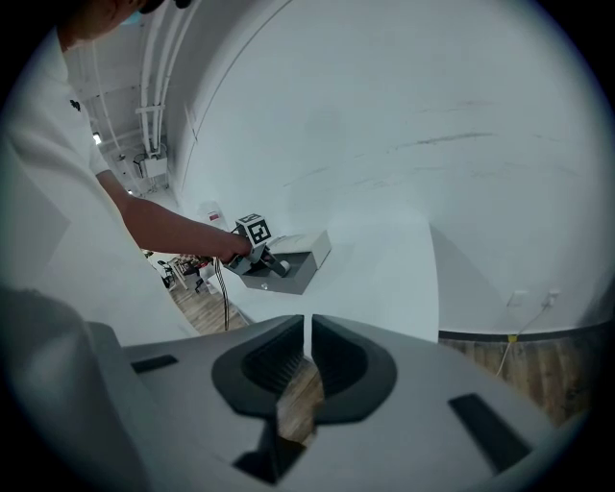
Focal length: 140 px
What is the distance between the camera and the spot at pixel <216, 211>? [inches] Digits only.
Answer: 63.5
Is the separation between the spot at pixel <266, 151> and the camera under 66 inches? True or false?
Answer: true
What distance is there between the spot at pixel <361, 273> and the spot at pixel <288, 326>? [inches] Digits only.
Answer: 12.4
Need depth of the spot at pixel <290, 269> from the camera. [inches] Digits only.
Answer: 19.3
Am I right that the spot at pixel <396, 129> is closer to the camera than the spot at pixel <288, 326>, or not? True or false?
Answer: false
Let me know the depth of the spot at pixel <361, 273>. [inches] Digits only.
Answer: 14.3
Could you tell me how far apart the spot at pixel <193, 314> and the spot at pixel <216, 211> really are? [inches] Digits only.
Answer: 60.8
